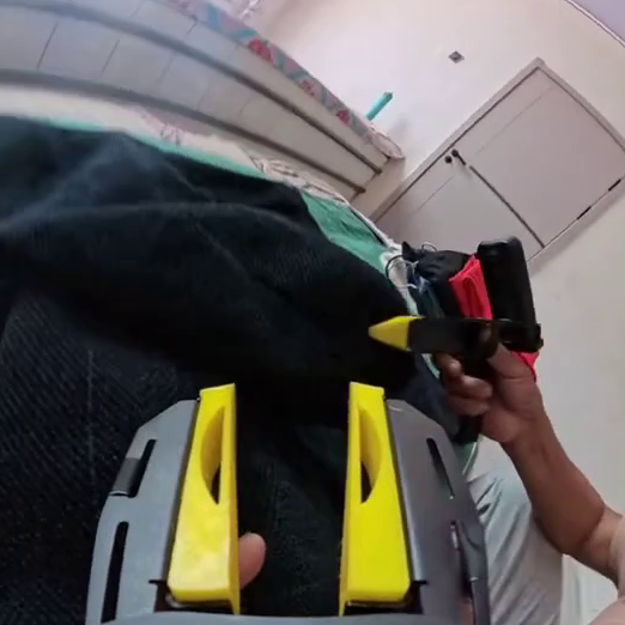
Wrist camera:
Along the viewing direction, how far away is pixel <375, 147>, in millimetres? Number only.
2414
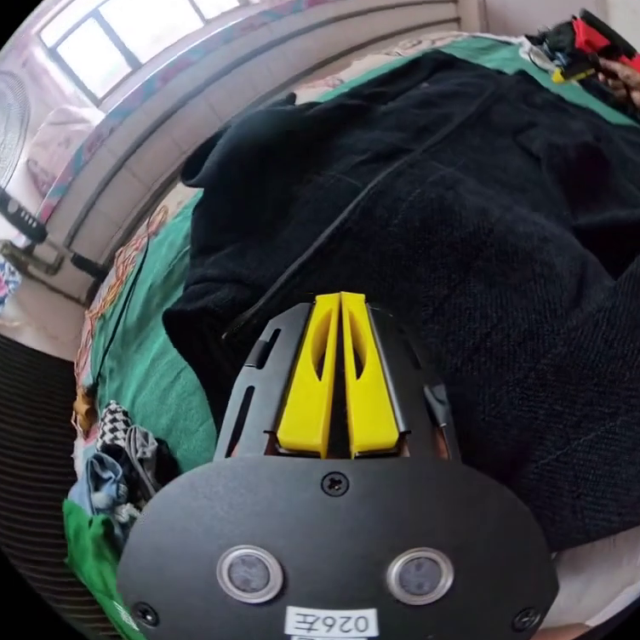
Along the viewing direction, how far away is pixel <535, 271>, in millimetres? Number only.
143
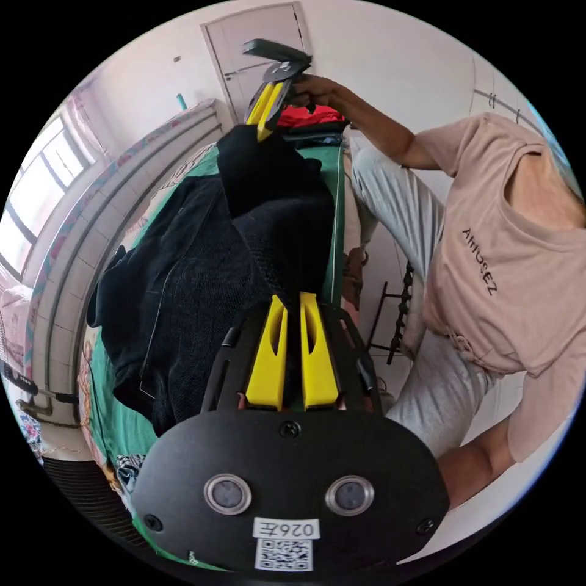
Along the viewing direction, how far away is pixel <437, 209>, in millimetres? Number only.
302
